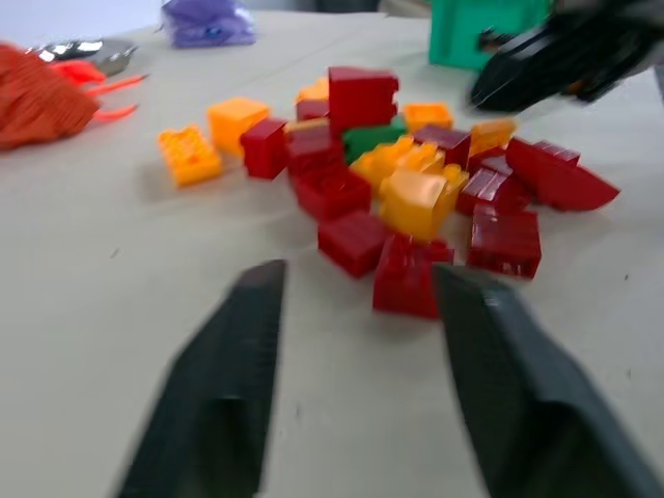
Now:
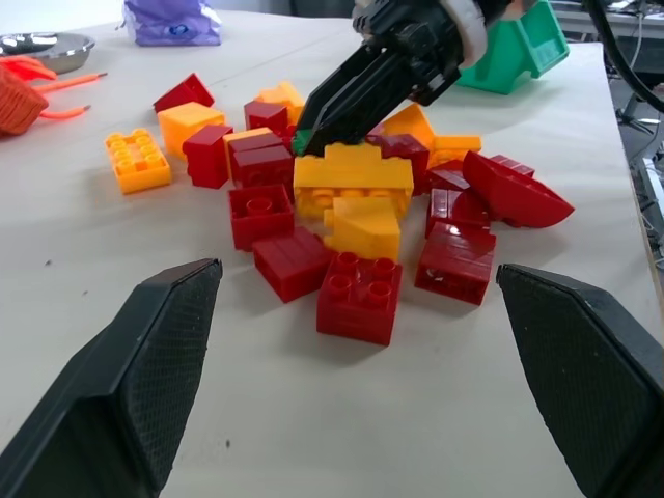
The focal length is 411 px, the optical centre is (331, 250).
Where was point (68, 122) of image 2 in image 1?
[119, 122]
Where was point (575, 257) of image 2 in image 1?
[623, 239]
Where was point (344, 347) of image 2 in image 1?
[402, 323]
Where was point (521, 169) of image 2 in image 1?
[566, 154]
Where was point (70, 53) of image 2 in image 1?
[114, 57]
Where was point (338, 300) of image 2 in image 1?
[396, 278]
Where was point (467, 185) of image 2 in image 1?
[511, 171]
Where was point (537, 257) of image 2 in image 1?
[584, 238]
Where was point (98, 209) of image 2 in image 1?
[156, 200]
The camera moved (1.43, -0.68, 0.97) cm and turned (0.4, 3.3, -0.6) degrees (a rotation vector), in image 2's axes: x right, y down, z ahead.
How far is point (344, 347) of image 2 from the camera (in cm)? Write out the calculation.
Same point in image 1: (402, 323)
Lens distortion: small
With the camera's turn undone = (402, 323) rotated by (-0.4, -3.3, 0.6) degrees = (377, 326)
Parallax in x = 377 - 344 = 33 px
Pixels from centre = 377 - 331 = 46 px
Depth = (focal length * move right - pixels from centre * move ahead) / parallax = (411 * 1.43 - 46 * 0.97) / 33 = (587.73 - 44.62) / 33 = 543.11 / 33 = 16.5 cm
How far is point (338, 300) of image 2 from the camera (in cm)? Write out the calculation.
Same point in image 1: (396, 278)
Lens distortion: small
With the camera's turn undone = (396, 278) rotated by (-0.4, -3.3, 0.6) degrees = (372, 281)
Parallax in x = 372 - 338 = 34 px
Pixels from centre = 372 - 331 = 41 px
Depth = (focal length * move right - pixels from centre * move ahead) / parallax = (411 * 1.43 - 41 * 0.97) / 34 = (587.73 - 39.77) / 34 = 547.96 / 34 = 16.1 cm
